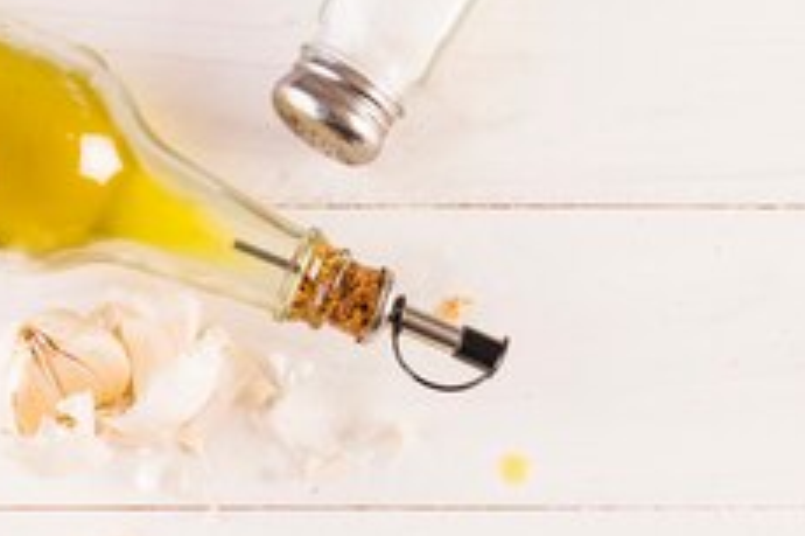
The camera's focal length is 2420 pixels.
the metal shaker lid breadth (centimetres) ... 3.6
the metal shaker lid depth (from camera) (centimetres) ... 72.8
